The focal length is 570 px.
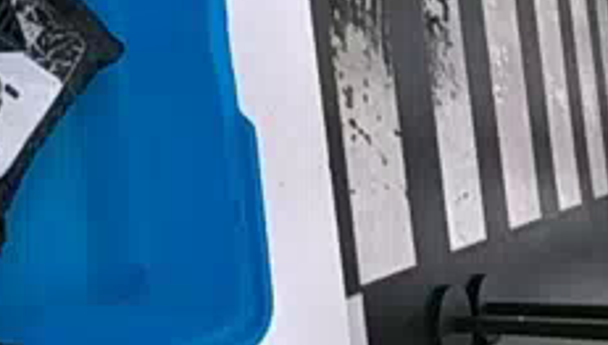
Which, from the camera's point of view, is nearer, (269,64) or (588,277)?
(269,64)

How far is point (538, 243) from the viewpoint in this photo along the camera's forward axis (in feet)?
11.297

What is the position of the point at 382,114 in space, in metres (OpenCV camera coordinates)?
(0.279, -0.210, 2.153)

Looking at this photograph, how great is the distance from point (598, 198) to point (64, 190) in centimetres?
506.1

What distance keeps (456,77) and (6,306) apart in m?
2.664

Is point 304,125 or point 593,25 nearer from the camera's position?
point 304,125

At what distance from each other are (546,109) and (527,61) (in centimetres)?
38.1

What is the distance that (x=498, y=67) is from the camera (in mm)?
3209

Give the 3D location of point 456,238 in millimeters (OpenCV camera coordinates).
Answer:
(648, 288, 2563)

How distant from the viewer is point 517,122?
335.2 centimetres

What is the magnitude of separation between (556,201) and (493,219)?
3.628ft

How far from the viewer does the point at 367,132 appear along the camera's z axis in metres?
2.048

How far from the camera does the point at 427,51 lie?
2.516 m

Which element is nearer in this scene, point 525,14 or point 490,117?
point 490,117

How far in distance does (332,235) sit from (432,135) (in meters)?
2.068

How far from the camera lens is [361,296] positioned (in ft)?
6.265

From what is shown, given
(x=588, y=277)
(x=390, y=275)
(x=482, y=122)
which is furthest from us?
(x=588, y=277)

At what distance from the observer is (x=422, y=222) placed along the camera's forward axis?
230.9 centimetres

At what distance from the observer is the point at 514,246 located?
3.127 metres

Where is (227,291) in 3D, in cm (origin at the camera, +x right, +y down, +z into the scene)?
(-4.0, 6.2, 29.5)

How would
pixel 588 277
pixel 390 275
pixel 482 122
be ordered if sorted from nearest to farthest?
pixel 390 275 < pixel 482 122 < pixel 588 277

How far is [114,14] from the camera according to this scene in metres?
0.319

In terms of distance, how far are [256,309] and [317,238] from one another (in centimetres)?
17.6
